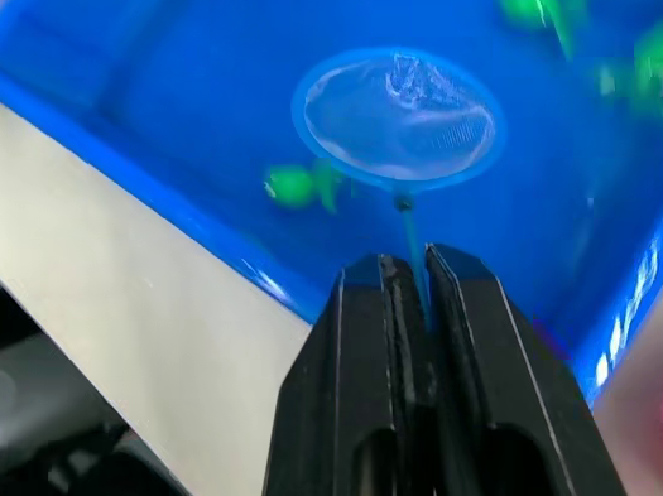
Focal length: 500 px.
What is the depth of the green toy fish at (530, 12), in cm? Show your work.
Real span ~ 3.3 cm
Endpoints: (502, 9), (583, 18)
Span in the image = sqrt((583 - 502)**2 + (18 - 9)**2) = 81 px
Distance = focal length * real span / span in the image = 500 * 3.3 / 81 = 20.4 cm
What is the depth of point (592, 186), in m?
0.191
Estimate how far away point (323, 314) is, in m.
0.072
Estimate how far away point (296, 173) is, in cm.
20.9
